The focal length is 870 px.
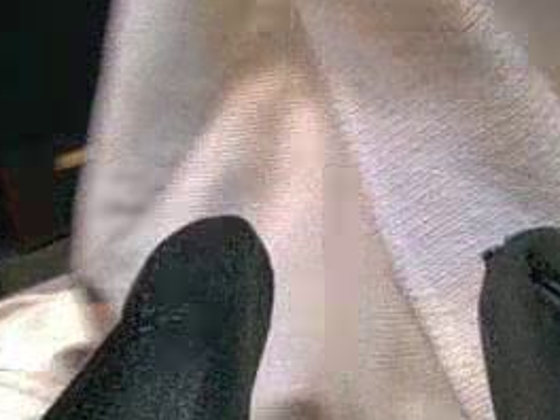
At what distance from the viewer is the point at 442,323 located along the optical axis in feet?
0.366

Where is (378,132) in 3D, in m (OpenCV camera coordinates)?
(0.013, -0.010, 0.113)

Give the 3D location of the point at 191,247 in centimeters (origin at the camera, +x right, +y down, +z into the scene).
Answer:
(-0.9, 0.4, 9.1)

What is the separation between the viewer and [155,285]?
8.2 cm

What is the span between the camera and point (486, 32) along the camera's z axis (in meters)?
0.104

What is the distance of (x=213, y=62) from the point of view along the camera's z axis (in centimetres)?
14.1

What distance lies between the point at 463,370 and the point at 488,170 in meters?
0.026

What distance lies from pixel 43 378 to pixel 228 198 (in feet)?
0.797

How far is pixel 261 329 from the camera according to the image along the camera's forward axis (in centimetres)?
9.1

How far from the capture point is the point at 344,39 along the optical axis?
109mm

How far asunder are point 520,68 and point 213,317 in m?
0.052

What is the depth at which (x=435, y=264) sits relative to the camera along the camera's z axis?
0.367ft

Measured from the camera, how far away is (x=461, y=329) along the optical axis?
0.363ft

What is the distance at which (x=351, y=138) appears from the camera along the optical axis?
11.6cm

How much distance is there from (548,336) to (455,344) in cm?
3.5

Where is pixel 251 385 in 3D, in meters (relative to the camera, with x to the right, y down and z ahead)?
(-0.003, 0.016, 0.080)
